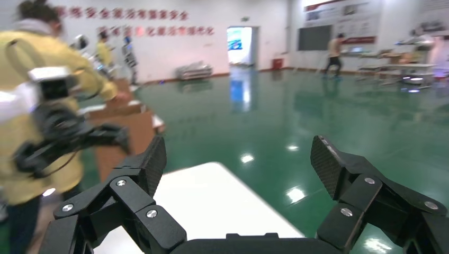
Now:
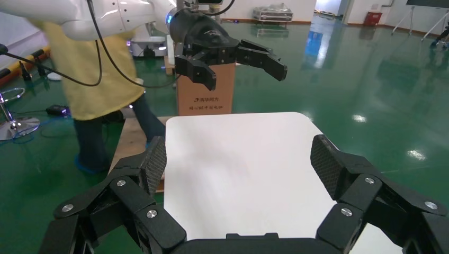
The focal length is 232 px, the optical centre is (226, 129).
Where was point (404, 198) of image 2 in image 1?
on the gripper
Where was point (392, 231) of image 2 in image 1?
on the gripper
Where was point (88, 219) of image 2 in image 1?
on the gripper
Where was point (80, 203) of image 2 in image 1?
on the gripper
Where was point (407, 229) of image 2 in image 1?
on the gripper
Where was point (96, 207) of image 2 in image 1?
on the gripper
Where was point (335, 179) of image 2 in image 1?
on the gripper
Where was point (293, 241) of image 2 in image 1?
on the gripper
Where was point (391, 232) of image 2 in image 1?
on the gripper
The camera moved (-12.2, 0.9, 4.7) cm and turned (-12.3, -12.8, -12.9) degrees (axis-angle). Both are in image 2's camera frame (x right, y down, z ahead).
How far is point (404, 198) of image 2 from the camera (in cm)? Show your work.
In image 1: it moves with the camera, so can't triangulate
Depth by eye ≈ 9.0 cm
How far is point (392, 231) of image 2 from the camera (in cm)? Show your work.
In image 1: it moves with the camera, so can't triangulate
Depth by eye ≈ 9.6 cm
